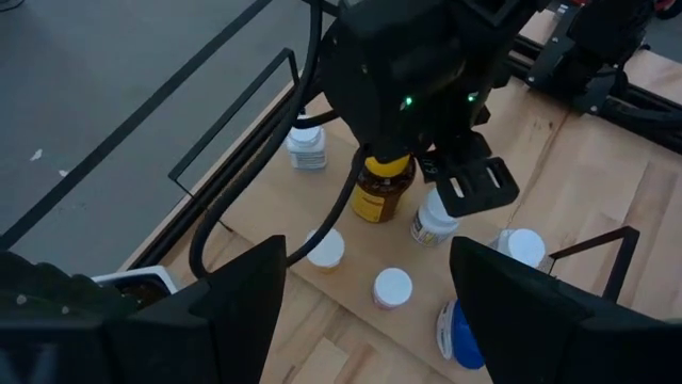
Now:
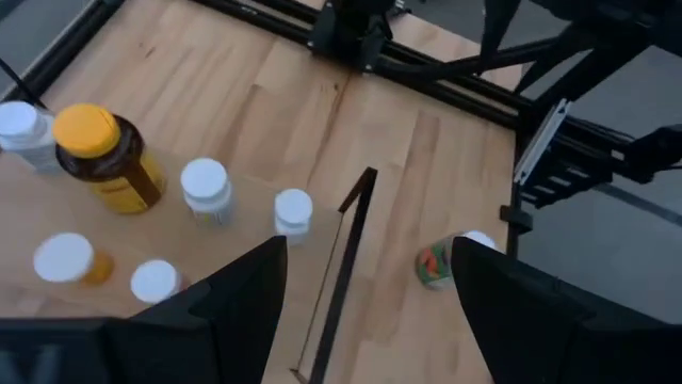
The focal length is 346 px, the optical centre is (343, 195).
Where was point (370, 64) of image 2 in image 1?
[596, 106]
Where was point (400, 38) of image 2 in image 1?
[632, 78]
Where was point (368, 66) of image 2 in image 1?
[593, 108]
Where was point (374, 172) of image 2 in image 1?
[635, 232]
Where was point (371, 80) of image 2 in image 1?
[592, 122]
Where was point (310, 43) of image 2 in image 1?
[531, 78]
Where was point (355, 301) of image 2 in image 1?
hidden
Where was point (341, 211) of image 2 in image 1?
[553, 257]
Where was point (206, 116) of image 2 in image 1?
hidden
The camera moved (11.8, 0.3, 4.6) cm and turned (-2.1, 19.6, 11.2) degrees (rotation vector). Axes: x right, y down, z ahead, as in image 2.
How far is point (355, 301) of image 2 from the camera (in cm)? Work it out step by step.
In image 1: hidden, so can't triangulate
Depth ≈ 47.0 cm
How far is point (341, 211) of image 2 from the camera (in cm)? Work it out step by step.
In image 1: (553, 257)
Lens distortion: small
Without the rotation = (553, 257) rotated by (2.1, -19.6, -11.2) degrees = (420, 211)
Disparity in x = 420 - 341 = 79 px
Pixels from centre = 420 - 343 = 77 px
Depth = (focal length · move right - pixels from centre · move ahead) / disparity = (346 · 11.8 - 77 · 4.6) / 79 = (4082.8 - 354.2) / 79 = 3728.6 / 79 = 47.2 cm
